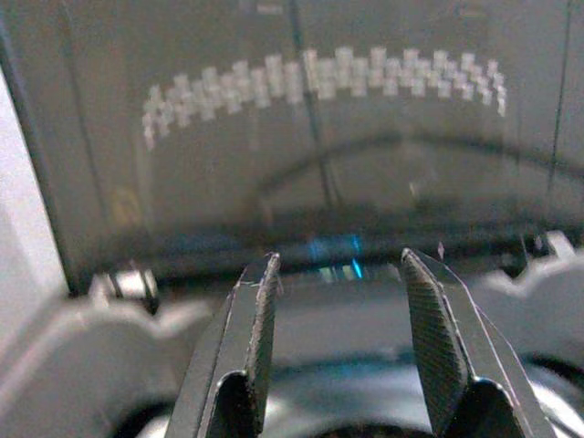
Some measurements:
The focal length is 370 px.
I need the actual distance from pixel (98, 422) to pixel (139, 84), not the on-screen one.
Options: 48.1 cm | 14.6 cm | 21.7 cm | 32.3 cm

21.7 cm

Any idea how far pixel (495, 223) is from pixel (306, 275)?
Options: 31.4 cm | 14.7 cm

14.7 cm

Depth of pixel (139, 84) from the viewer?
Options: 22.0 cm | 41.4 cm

22.0 cm

